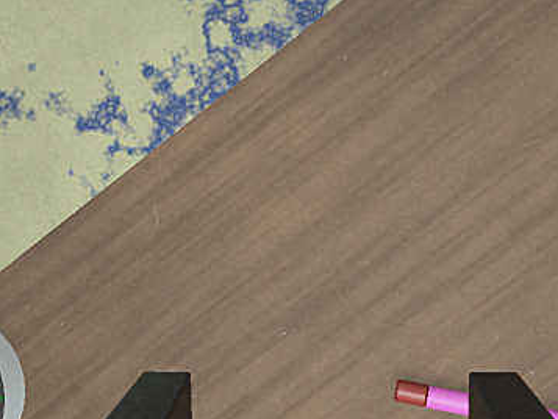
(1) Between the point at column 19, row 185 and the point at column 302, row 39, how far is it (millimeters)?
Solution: approx. 135 mm
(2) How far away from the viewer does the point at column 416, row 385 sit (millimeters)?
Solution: approx. 282 mm
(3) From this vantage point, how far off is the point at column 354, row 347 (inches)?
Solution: approx. 11.6 in
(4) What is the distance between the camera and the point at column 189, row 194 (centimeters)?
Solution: approx. 30.8 cm
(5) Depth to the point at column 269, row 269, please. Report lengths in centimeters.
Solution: approx. 30.1 cm
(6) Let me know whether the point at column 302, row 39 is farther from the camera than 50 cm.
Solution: no
